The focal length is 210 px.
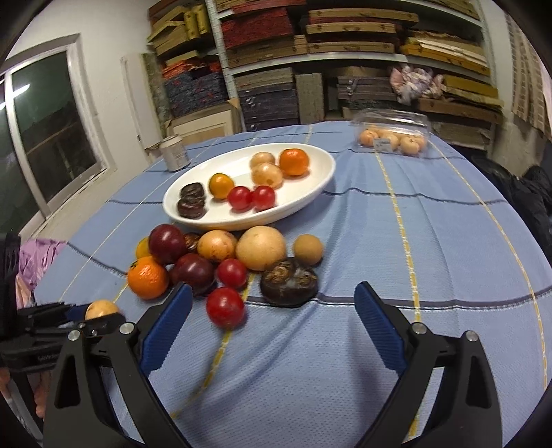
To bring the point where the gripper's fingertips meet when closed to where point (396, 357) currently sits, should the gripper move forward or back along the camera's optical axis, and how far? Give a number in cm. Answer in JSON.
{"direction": "back", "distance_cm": 7.1}

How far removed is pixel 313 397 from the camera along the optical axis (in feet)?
0.333

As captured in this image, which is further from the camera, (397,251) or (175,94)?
(175,94)

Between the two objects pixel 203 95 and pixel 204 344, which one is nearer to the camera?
pixel 204 344

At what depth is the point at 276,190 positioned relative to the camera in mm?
295

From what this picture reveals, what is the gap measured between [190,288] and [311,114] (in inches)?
54.85

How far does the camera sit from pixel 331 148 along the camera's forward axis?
41.6 cm

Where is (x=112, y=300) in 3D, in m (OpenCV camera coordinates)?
(-0.194, 0.090, 0.192)

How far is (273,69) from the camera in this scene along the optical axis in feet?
3.650

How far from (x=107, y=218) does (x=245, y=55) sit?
1.264 meters

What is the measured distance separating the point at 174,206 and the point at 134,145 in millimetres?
1412

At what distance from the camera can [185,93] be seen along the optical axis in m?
1.331

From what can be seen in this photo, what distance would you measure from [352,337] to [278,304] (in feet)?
0.204

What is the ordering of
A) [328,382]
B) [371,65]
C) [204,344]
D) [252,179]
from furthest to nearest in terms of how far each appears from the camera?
[371,65] → [252,179] → [204,344] → [328,382]

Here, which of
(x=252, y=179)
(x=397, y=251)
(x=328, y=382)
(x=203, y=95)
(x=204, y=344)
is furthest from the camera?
(x=203, y=95)

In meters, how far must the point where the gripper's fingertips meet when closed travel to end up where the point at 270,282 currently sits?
0.034

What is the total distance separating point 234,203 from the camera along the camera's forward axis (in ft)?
0.848

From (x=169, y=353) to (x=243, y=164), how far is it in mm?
337

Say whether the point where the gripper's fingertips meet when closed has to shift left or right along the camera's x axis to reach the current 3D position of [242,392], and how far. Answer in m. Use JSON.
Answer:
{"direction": "left", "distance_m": 0.021}

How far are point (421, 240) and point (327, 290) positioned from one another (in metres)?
0.118

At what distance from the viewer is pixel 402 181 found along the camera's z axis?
27.4 cm

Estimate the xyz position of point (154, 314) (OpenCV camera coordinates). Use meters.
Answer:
(-0.052, 0.039, 0.077)

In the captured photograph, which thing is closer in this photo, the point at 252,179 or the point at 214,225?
the point at 214,225

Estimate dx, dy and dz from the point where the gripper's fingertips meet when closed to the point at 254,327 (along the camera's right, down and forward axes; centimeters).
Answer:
(-1.5, 4.3, 2.4)

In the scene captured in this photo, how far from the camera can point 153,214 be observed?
1.096 ft

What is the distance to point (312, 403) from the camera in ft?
0.322

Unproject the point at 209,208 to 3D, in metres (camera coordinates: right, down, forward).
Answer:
(-0.089, -0.026, 0.291)
